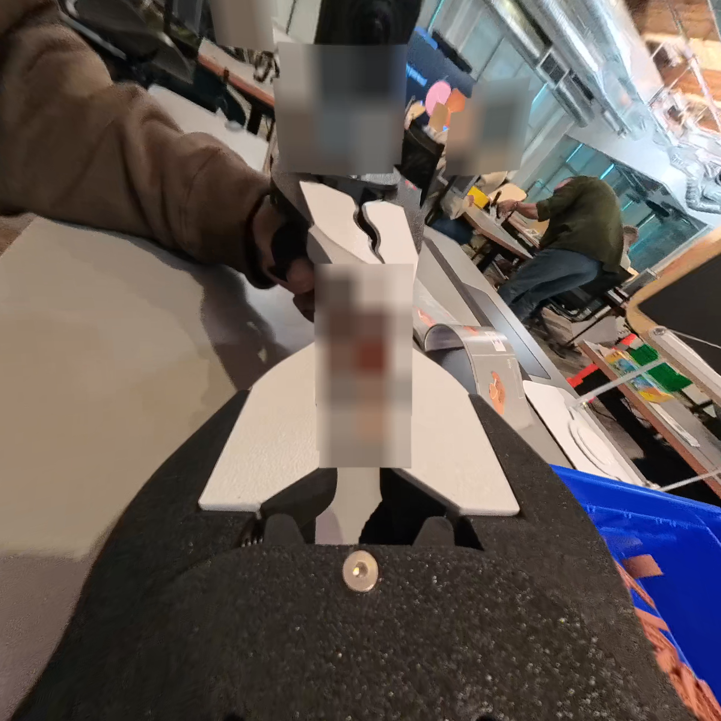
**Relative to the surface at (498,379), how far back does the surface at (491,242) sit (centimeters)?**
209.8 cm behind.

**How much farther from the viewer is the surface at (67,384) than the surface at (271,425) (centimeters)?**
It's 8.6 cm farther away.

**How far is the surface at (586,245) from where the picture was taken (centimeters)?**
It's roughly 180.6 cm from the lens.

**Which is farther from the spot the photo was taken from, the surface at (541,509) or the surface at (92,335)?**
The surface at (92,335) is further away.

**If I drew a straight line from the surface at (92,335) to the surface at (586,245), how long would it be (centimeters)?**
About 231.6 cm, straight-line.

